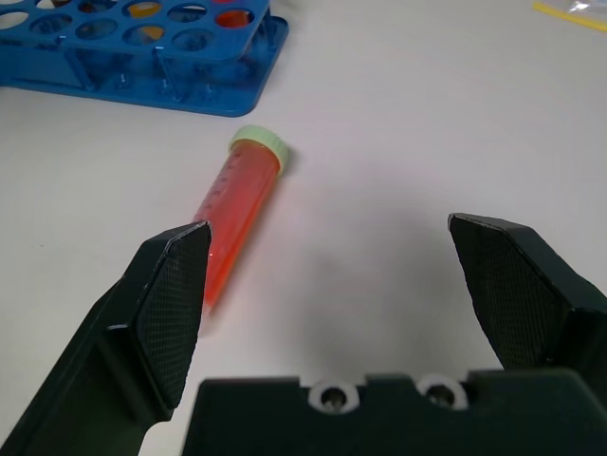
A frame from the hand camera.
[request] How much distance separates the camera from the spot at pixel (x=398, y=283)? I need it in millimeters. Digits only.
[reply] 187
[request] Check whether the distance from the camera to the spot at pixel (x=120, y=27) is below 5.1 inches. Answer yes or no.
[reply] no
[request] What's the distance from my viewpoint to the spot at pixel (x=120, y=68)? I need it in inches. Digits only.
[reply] 11.0
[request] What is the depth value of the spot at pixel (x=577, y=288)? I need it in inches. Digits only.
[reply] 2.4
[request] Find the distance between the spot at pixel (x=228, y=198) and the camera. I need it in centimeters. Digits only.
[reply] 19.6
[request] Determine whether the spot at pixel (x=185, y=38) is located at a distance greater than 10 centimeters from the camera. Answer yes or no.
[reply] yes
